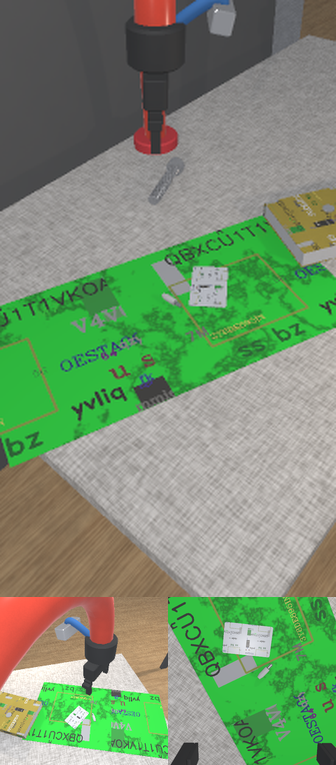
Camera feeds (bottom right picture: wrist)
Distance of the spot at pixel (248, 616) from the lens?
about 34.7 cm
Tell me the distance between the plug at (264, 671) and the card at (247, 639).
about 6.5 cm
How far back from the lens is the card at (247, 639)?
about 35.5 cm
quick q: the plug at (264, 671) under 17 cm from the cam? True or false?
false
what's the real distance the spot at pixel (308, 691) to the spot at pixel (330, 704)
about 5.0 cm
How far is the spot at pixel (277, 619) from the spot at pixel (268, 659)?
about 7.1 cm
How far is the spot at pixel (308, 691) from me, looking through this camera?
about 38.4 cm
